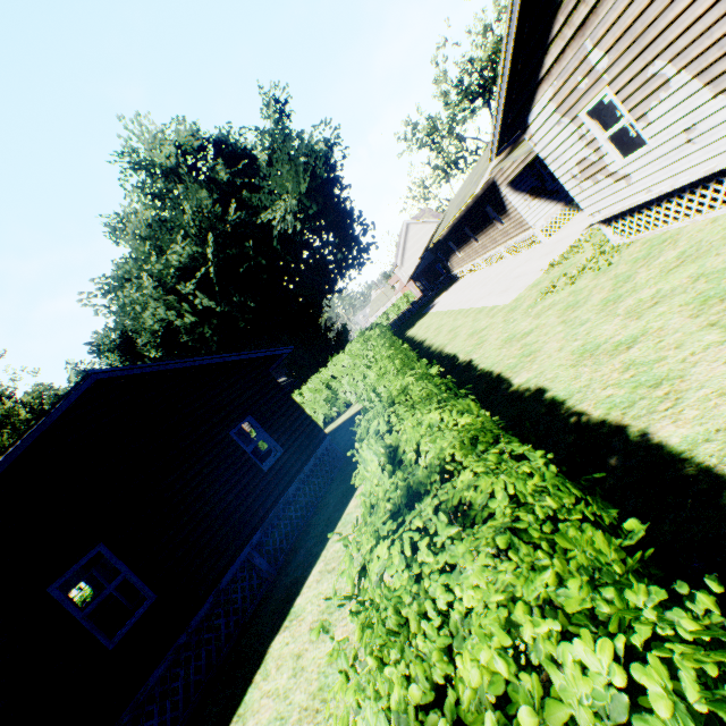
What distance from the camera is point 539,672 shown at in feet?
9.87

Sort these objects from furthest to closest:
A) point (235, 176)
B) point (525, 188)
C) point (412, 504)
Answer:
1. point (235, 176)
2. point (525, 188)
3. point (412, 504)

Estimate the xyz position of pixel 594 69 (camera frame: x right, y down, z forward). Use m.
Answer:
(4.75, -6.00, 7.43)

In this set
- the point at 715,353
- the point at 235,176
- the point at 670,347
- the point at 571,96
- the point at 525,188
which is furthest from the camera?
the point at 235,176

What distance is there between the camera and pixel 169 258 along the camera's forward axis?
2339cm

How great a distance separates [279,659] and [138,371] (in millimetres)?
7246

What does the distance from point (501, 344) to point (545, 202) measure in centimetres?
1206

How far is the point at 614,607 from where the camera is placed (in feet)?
4.09

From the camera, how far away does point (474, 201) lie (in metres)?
22.0

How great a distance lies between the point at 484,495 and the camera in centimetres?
222

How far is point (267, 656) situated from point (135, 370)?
7114 mm

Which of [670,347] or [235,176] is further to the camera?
[235,176]

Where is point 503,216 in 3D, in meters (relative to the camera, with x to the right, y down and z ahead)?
(7.91, -8.30, 20.50)

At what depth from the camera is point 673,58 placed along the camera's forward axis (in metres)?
6.20

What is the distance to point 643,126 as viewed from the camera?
7461mm

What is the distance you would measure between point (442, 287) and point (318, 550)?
41.3 meters

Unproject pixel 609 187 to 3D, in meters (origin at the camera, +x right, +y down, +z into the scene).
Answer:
(6.33, -4.50, 9.32)

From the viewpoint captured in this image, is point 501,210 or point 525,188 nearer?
point 525,188

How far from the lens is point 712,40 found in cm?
562

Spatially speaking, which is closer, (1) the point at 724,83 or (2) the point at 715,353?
(2) the point at 715,353

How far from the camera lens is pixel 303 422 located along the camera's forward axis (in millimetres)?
13078

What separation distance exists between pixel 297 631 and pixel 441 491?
5.82 meters

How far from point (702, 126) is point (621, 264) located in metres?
3.28
